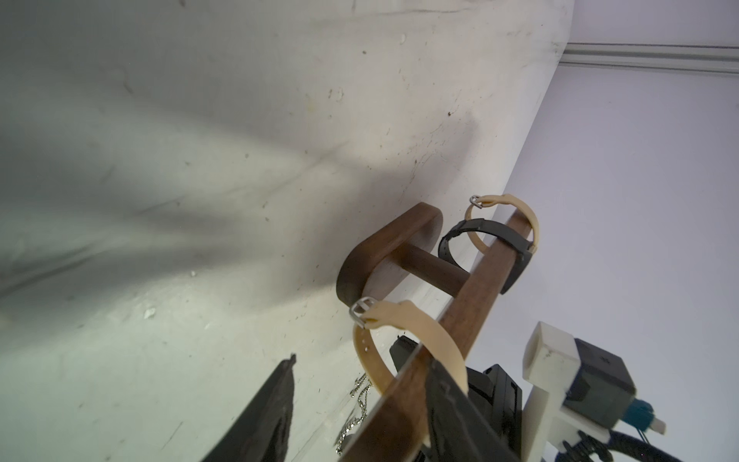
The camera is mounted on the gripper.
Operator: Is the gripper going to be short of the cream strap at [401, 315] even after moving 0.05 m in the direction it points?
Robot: No.
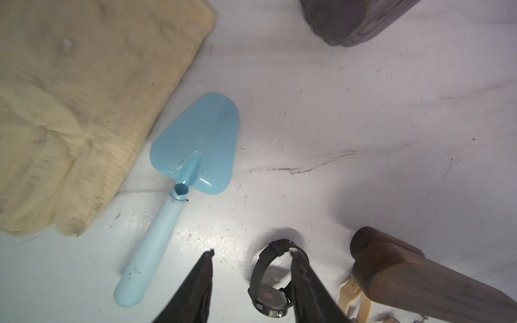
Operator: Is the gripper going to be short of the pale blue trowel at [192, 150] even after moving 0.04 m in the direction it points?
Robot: Yes.
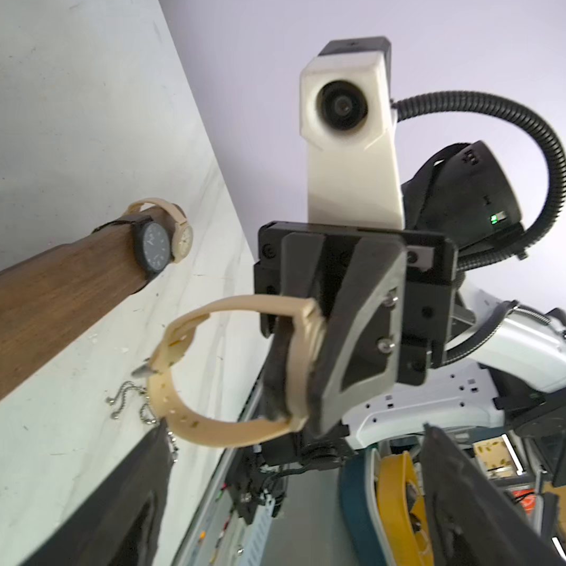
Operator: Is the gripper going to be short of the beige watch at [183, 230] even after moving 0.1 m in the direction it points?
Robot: Yes.
